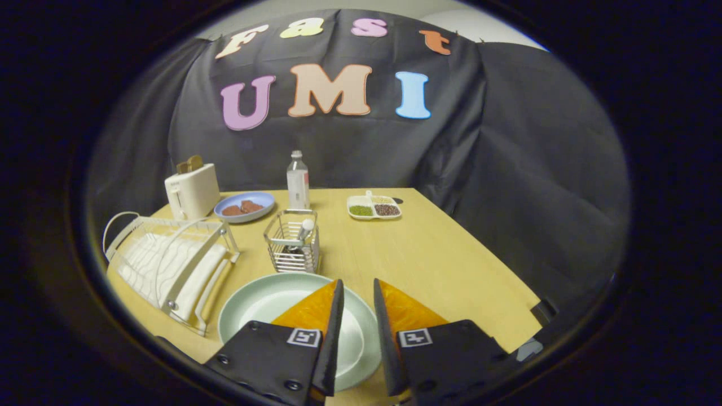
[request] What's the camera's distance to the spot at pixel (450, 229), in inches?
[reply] 18.5 in
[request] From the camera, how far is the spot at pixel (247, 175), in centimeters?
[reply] 75.4 cm
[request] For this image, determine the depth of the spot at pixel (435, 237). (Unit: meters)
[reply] 0.433 m
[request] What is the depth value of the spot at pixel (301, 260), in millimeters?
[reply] 282 mm
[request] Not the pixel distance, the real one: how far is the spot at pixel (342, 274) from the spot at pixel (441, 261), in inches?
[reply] 8.0 in
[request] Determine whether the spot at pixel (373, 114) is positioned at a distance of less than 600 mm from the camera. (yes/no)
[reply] no
